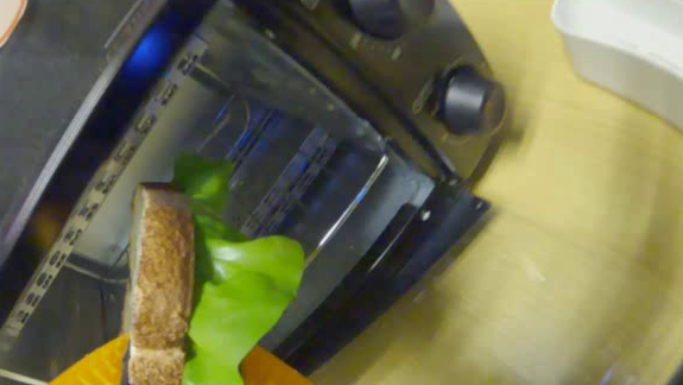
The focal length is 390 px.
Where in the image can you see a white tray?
(650, 54)

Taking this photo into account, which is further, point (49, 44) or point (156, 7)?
point (49, 44)

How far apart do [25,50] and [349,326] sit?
573 millimetres

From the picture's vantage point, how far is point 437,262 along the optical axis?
22.2 cm

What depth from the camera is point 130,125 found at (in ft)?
0.353

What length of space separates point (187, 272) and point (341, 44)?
10.3 centimetres

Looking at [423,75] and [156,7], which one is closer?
[156,7]

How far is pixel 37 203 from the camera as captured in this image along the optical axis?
97 mm

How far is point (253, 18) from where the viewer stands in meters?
0.118

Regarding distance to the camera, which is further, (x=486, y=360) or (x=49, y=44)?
(x=49, y=44)

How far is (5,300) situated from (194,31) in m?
0.135

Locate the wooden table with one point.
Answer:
[579, 238]

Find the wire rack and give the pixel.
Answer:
(353, 214)

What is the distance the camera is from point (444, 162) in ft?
0.657

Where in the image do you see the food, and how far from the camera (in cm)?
(187,297), 9.4 cm

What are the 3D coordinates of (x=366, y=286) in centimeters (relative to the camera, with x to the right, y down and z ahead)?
(1.6, 5.7, 20.7)

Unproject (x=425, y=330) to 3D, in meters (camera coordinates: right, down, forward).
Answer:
(0.054, 0.086, 0.205)

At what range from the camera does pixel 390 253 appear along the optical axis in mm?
209

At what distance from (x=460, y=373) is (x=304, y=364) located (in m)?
0.090

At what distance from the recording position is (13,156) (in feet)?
1.437

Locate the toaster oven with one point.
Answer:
(246,143)

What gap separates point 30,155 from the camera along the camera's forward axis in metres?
0.454
